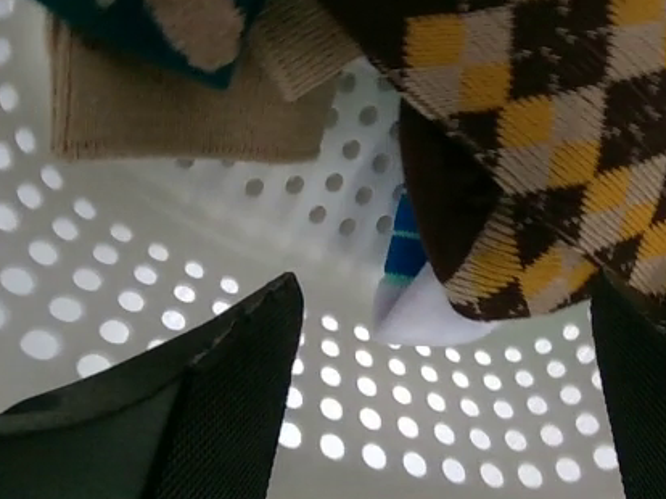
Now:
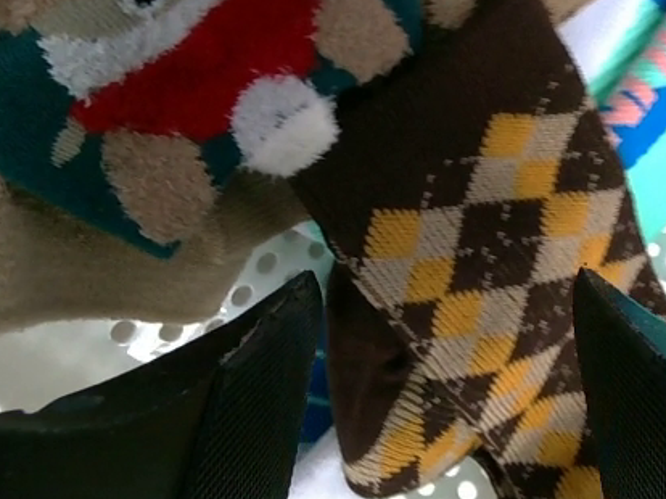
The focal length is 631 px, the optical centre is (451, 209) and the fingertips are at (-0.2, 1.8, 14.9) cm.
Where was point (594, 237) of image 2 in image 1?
out of view
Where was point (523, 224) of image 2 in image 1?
[587, 15]
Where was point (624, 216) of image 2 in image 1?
out of view
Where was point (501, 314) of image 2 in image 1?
[577, 119]
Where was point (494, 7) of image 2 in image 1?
out of view
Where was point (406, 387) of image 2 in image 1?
[496, 209]
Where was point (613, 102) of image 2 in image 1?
out of view
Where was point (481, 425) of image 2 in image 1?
[583, 245]
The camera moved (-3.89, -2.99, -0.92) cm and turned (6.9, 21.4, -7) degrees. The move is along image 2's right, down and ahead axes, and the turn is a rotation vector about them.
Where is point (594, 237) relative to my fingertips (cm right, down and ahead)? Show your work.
Match in image 1: out of view, so can't triangulate
Estimated depth ≈ 17.3 cm
Right of the camera = (x - centre x) * depth / focal length = (594 - 451) * 17.3 / 631 = 3.9 cm
Down from the camera = (y - centre y) * depth / focal length = (237 - 209) * 17.3 / 631 = 0.8 cm
From the fingertips = (right, down, depth) - fingertips = (3.9, 0.8, 17.3) - (-0.2, 1.8, 14.9) = (4.1, -1.0, 2.4) cm
Between the fingers? no
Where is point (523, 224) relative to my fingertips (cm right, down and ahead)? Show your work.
Match in image 1: (587, 15)
Lens distortion: small
Corrected for the turn = (587, 15) rotated by (-6.9, -21.4, 7) degrees = (365, 101)
Disparity in x = 365 - 523 = -158 px
Pixels from centre = 365 - 451 = -86 px
Depth = (focal length * move right - pixels from centre * move ahead) / disparity = (631 * (-3.89) - (-86) * (-0.92)) / (-158) = (-2454.59 - 79.12) / (-158) = -2533.71 / (-158) = 16.0 cm
Right of the camera = (x - centre x) * depth / focal length = (523 - 451) * 16.0 / 631 = 1.8 cm
Down from the camera = (y - centre y) * depth / focal length = (224 - 209) * 16.0 / 631 = 0.4 cm
From the fingertips = (right, down, depth) - fingertips = (1.8, 0.4, 16.0) - (-0.2, 1.8, 14.9) = (2.0, -1.4, 1.1) cm
Between the fingers? no
